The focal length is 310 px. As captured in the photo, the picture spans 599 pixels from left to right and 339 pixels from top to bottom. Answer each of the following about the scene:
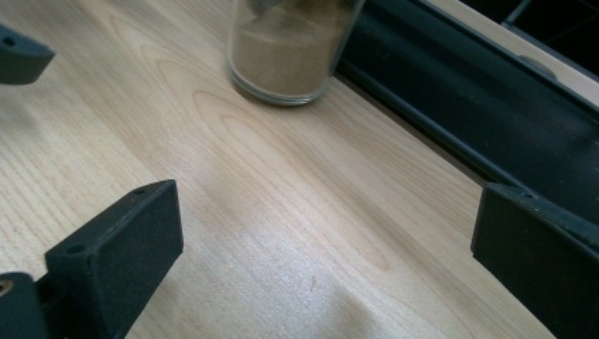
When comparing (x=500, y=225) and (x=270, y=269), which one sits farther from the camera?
(x=270, y=269)

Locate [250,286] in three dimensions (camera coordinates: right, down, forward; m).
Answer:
(-0.017, 0.041, 0.107)

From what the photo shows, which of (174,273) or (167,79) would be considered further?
(167,79)

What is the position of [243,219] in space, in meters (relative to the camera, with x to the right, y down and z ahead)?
(-0.022, 0.020, 0.122)

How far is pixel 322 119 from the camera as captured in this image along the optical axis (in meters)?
0.177

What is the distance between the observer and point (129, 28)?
0.572 ft

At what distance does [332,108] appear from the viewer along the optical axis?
0.611 feet

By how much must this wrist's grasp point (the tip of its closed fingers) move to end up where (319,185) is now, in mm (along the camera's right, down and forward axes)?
(1, 1, 32)

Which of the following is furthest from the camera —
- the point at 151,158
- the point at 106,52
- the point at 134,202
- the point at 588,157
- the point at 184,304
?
the point at 588,157

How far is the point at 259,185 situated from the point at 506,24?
5.993ft

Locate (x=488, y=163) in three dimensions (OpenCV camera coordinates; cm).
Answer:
(10.9, -0.4, 17.6)

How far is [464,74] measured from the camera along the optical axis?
253mm

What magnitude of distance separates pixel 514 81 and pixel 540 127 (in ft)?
0.205

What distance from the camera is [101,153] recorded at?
0.396 ft

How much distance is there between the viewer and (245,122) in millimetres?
156

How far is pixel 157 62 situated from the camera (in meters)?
0.164

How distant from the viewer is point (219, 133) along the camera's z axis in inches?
5.75

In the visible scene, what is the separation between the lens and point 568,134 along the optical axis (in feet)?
0.788

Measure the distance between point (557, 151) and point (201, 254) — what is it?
24.9 centimetres

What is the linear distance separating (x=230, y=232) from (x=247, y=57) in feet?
0.280

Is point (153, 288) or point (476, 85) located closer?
point (153, 288)

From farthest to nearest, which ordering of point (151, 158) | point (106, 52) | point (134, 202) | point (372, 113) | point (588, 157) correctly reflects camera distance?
point (588, 157) > point (372, 113) > point (106, 52) > point (151, 158) > point (134, 202)

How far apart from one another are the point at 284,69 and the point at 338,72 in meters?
0.075

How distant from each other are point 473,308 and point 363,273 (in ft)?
0.167

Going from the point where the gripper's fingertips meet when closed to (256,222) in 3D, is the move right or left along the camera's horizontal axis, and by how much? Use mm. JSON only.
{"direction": "left", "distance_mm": 26}

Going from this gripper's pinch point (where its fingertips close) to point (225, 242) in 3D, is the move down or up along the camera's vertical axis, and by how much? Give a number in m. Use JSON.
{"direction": "down", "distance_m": 0.020}

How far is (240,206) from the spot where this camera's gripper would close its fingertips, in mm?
36
